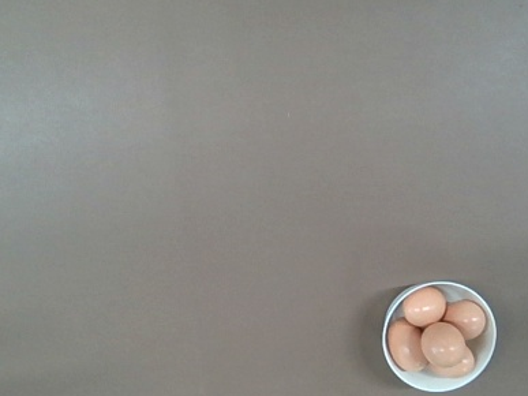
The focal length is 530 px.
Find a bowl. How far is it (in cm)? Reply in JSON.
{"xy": [423, 380], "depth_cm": 55.1}
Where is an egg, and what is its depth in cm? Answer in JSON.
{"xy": [423, 305], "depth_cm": 53.7}
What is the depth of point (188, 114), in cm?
55.6
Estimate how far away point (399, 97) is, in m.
0.554
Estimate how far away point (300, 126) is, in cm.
55.8
